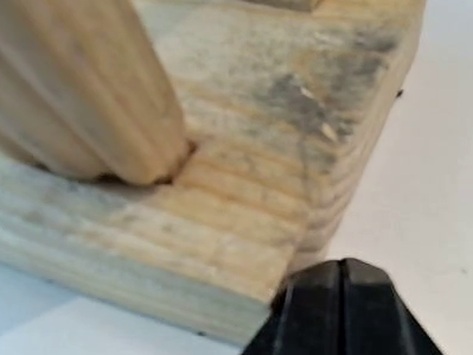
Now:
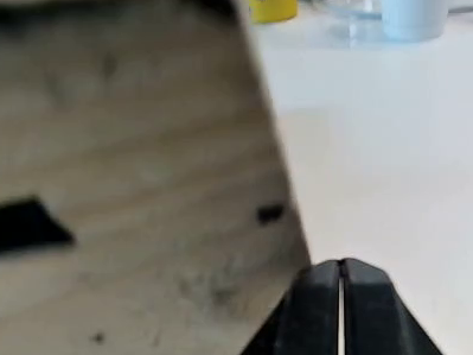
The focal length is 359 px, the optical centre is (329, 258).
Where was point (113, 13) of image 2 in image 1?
moved
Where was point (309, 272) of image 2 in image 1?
on the gripper
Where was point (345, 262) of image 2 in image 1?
on the gripper
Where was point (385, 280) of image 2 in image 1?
on the gripper
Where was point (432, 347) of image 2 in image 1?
on the gripper
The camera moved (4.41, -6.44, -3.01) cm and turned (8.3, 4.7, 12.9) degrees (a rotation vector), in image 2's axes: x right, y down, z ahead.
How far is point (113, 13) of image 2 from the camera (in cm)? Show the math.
Match in image 1: it moved, so can't triangulate
Depth by eye ≈ 5.0 cm
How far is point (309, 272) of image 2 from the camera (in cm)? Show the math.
Match in image 1: it moves with the camera, so can't triangulate
Depth by eye ≈ 8.4 cm
